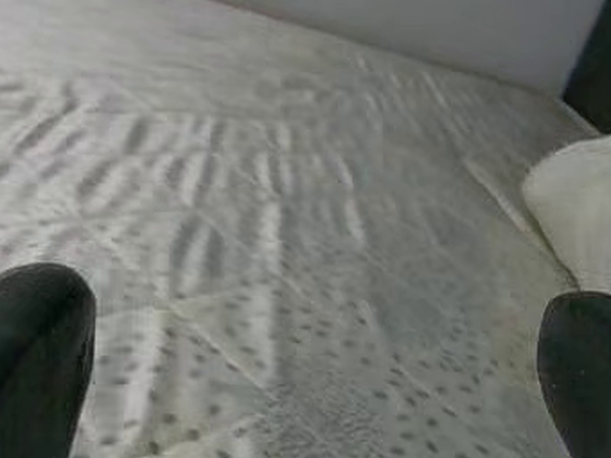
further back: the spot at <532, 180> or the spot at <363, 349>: the spot at <532, 180>
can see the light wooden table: false
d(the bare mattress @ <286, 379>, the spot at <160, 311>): 8 cm
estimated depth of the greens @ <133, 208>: greens not found
